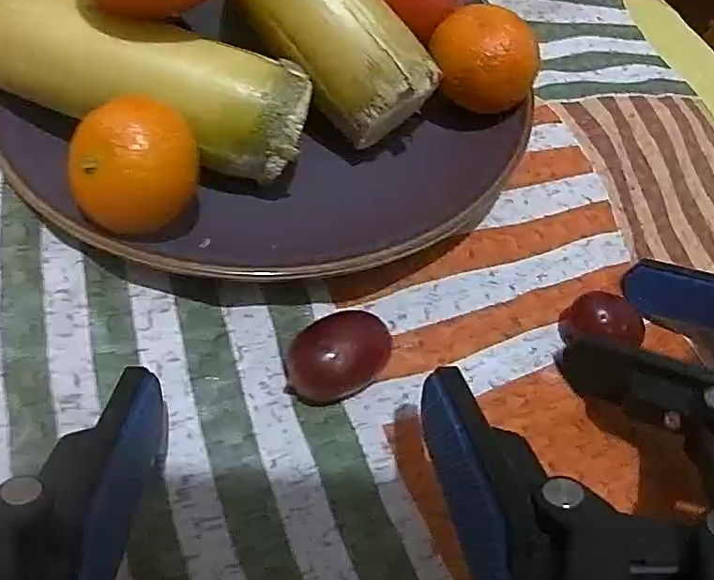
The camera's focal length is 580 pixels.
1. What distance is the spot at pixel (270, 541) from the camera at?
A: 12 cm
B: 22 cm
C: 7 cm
A
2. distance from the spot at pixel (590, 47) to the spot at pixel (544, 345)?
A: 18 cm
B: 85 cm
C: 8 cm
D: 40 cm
A
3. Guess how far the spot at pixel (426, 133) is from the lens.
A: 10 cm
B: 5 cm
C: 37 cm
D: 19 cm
D
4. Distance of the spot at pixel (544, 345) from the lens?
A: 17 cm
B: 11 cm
A
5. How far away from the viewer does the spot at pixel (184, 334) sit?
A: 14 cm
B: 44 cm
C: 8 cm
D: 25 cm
A
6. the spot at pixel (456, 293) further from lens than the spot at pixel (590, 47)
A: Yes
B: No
B
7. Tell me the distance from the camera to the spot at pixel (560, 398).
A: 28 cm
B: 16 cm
B
